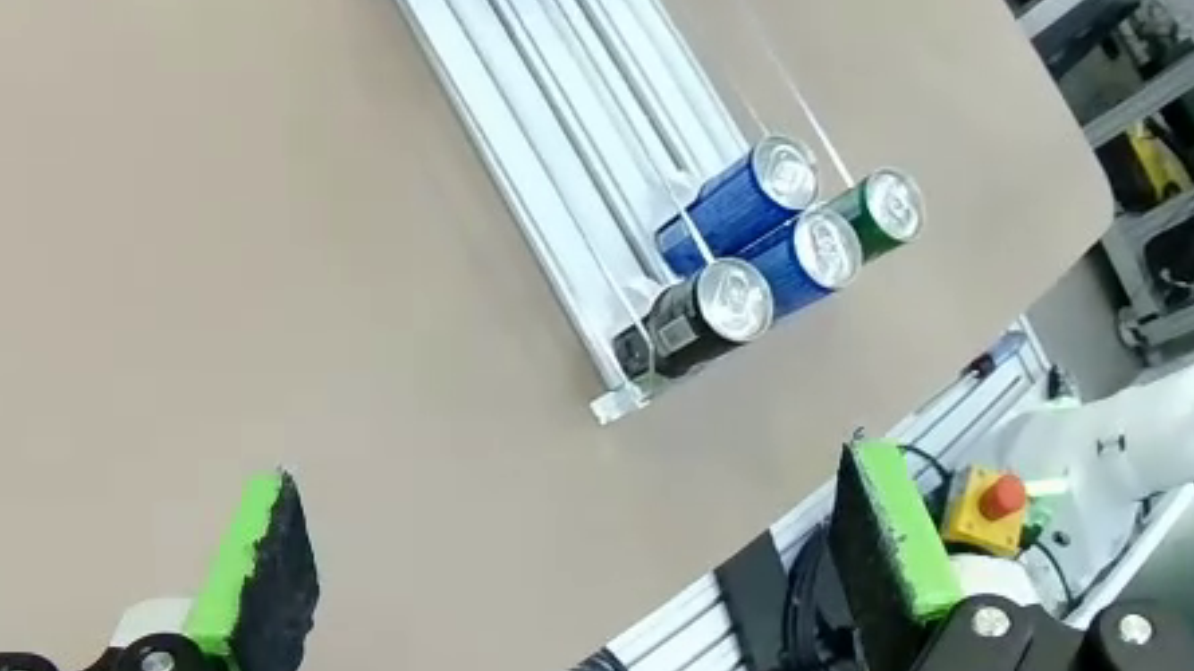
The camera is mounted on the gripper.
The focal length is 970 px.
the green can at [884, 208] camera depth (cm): 60
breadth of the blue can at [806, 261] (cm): 5
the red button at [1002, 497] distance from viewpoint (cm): 79
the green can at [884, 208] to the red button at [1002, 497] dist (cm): 39
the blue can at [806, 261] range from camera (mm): 567
